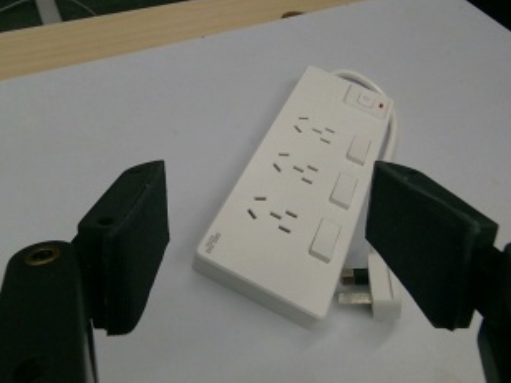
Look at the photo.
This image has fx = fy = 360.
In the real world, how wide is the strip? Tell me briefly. The width of the strip is 8.3 centimetres.
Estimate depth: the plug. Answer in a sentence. The camera's distance to the plug comes out to 22.8 centimetres.
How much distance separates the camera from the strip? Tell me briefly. The depth at the strip is 25.2 centimetres.
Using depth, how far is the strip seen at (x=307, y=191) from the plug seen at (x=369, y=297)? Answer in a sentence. The distance separating the strip and the plug is roughly 7.9 centimetres.
